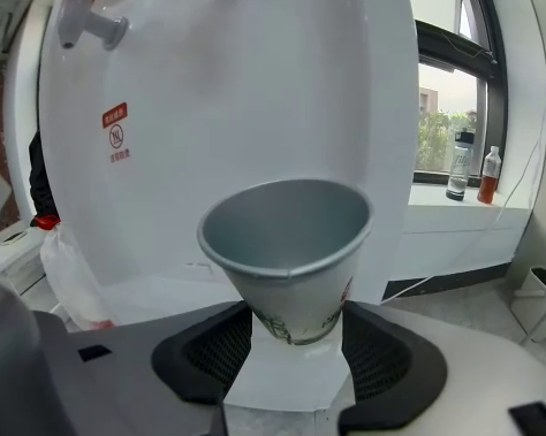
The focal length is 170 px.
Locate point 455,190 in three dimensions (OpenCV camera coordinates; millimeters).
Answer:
(615, -97, 397)

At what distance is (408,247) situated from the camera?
1.453 ft

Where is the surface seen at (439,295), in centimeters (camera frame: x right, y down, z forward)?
(75.4, 36.9, 54.6)

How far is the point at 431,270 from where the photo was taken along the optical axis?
1.516 feet

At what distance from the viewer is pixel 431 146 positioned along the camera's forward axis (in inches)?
25.25

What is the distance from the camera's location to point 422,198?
0.429m

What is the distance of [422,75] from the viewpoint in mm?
508

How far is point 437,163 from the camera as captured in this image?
0.632 m

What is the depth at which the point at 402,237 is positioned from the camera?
1.421ft

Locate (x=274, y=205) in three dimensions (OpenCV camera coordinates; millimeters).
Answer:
(1, -8, 106)

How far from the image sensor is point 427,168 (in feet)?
2.077

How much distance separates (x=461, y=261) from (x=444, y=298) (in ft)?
0.810

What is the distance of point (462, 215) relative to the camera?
1.183 ft
